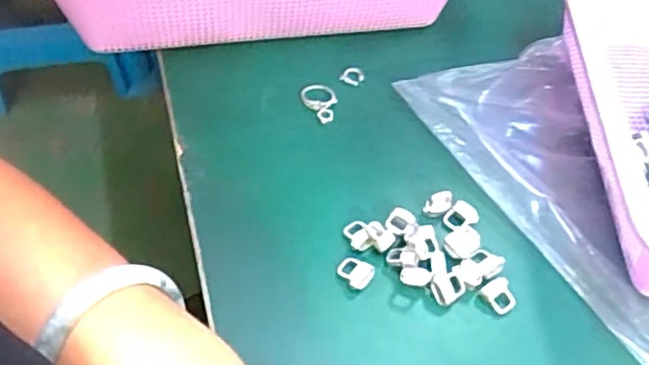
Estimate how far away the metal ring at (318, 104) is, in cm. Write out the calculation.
Edge pixels: (321, 84), (321, 123)
Actual span ≈ 2.5 cm
Span in the image = 123 − 84 = 39 px
Focal length ≈ 640 px
Depth = focal length × actual span ÷ span in the image = 640 × 2.5 ÷ 39 = 41.0 cm
